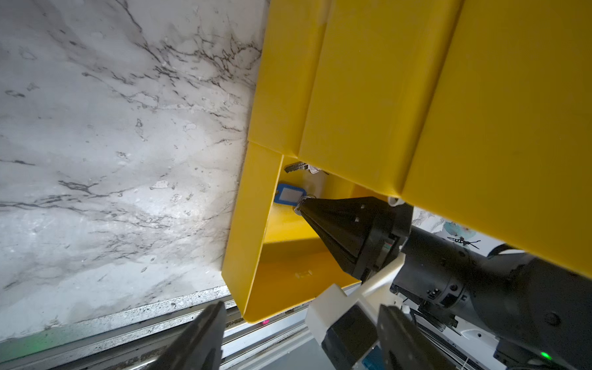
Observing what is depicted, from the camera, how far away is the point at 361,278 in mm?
194

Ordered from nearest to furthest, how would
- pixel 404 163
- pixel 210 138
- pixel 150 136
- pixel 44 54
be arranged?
pixel 404 163
pixel 44 54
pixel 150 136
pixel 210 138

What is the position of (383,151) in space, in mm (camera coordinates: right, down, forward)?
(39, -14, 98)

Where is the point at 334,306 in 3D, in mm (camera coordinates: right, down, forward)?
(25, 75, 144)

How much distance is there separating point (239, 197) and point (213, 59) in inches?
4.22

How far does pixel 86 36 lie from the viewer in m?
0.131

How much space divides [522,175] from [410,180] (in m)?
0.033

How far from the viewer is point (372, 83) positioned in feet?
0.341

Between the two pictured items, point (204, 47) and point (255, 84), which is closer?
point (204, 47)

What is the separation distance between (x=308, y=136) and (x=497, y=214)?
0.316ft

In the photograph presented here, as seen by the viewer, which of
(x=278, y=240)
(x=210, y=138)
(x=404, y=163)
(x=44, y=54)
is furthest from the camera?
(x=278, y=240)

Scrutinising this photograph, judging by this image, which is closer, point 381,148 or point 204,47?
point 381,148

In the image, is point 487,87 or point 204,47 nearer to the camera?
point 487,87

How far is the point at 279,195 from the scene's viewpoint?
23.6 centimetres

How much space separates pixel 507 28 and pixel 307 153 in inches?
3.76

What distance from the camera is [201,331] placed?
3.16 inches

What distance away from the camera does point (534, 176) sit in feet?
0.208

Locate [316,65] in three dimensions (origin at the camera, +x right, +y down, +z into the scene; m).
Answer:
(0.013, -0.070, 0.139)

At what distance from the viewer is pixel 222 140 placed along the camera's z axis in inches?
7.64

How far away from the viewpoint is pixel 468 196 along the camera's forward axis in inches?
2.98

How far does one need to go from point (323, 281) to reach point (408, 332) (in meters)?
0.203

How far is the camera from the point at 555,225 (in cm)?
5.9

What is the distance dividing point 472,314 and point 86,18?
0.996ft
